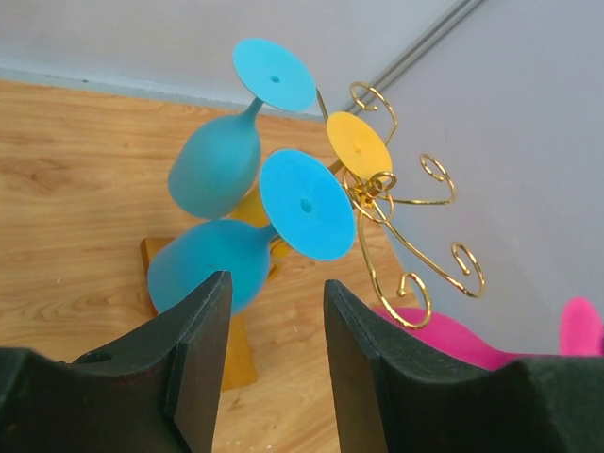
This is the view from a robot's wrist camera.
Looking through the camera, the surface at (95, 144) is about 56.4 cm away.
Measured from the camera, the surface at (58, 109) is 55.0 cm away.
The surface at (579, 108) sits 72.8 cm from the camera.
